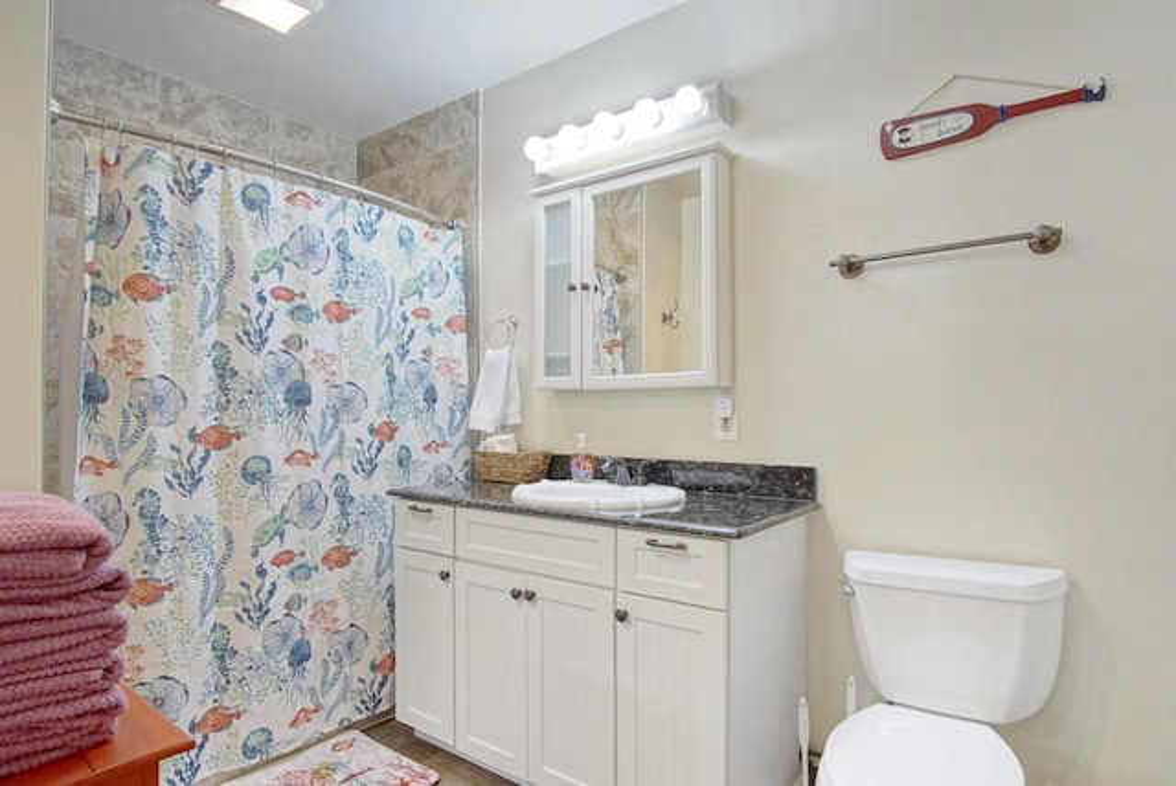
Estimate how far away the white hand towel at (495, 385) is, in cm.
265.4
